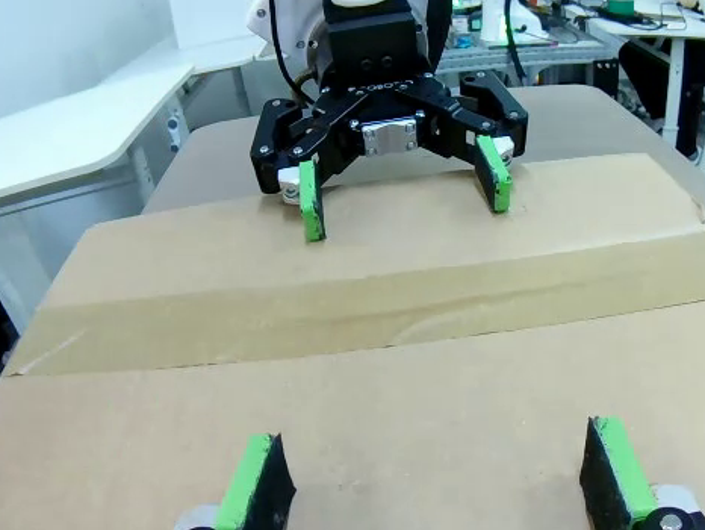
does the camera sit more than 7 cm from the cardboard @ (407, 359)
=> Yes
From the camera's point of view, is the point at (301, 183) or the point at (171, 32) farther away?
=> The point at (171, 32)
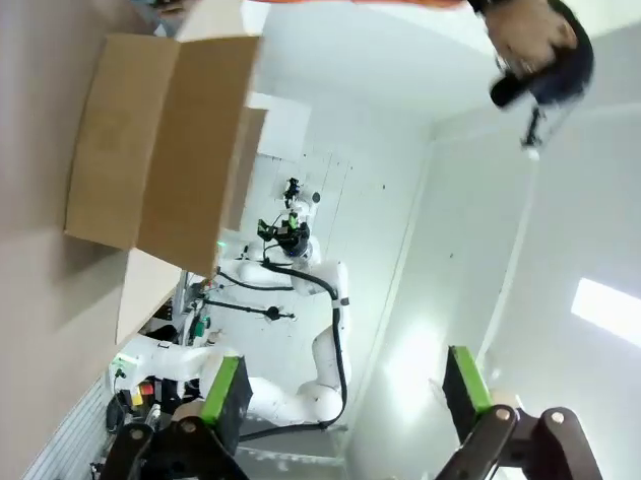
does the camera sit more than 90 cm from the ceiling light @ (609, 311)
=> Yes
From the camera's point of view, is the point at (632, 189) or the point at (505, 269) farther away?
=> The point at (505, 269)
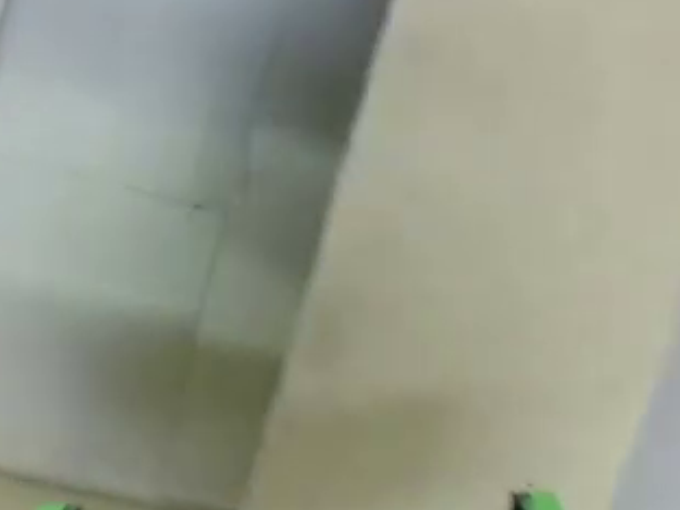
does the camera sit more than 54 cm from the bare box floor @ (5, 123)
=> No
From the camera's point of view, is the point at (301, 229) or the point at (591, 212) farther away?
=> The point at (301, 229)
